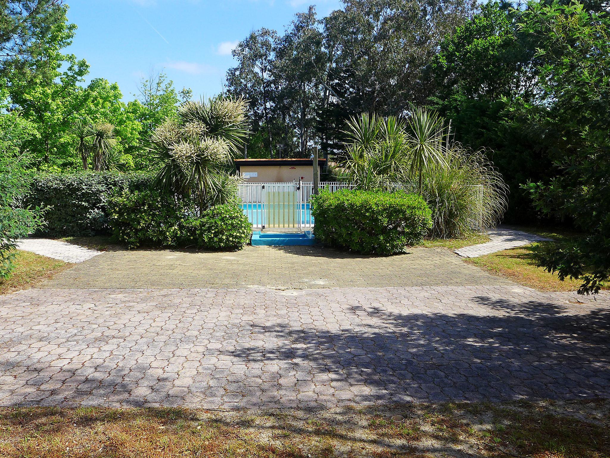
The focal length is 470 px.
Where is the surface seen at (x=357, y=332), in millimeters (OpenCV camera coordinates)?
(638, 1246, 5699)

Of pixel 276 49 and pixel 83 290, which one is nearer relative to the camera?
pixel 83 290

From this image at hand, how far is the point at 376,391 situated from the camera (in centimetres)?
405

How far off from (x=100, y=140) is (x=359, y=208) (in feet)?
51.1

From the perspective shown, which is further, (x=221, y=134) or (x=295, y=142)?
(x=295, y=142)

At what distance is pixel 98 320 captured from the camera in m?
6.02

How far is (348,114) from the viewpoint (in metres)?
38.3

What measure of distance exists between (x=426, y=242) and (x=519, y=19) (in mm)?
11253

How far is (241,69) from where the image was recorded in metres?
43.8

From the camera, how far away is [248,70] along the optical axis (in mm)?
43906

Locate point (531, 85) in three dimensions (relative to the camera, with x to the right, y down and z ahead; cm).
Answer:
(1207, -764, 2516)

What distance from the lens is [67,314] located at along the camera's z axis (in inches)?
248

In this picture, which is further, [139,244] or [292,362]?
[139,244]

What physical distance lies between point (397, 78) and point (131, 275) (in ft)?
94.9

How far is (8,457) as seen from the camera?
9.80 ft

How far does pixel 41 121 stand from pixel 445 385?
30.0 metres

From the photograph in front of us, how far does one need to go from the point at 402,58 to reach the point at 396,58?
416 millimetres

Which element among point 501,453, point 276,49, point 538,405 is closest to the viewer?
point 501,453

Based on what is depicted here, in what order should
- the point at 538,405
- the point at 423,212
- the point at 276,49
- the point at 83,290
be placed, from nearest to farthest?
the point at 538,405 → the point at 83,290 → the point at 423,212 → the point at 276,49

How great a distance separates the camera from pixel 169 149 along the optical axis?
38.9 feet

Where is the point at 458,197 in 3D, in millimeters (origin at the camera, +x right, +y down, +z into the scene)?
(4306, -890, 13234)

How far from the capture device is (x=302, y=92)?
4456 cm

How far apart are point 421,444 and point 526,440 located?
73 cm
